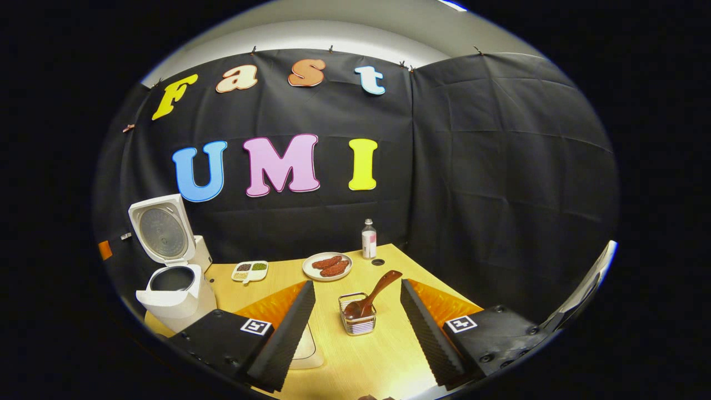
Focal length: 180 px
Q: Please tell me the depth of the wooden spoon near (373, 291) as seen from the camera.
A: 33.3 cm
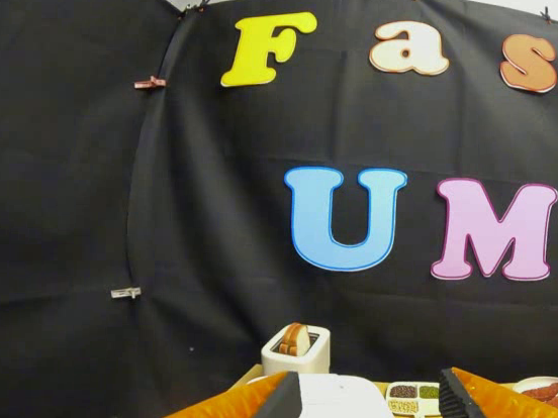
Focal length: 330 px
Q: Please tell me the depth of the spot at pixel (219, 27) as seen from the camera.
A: 102.0 cm
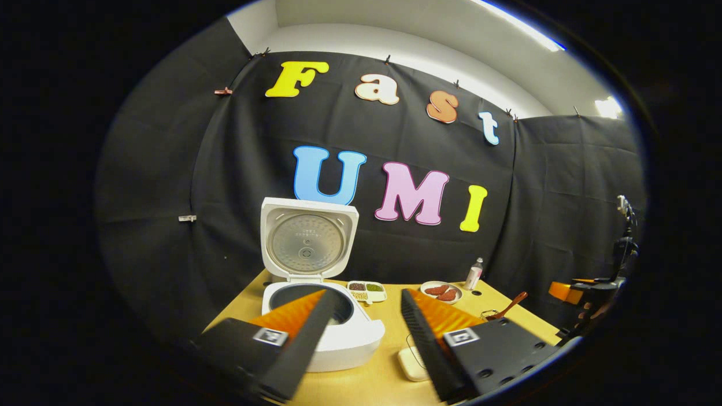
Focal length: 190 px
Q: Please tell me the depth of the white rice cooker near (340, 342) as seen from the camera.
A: 21.9 cm
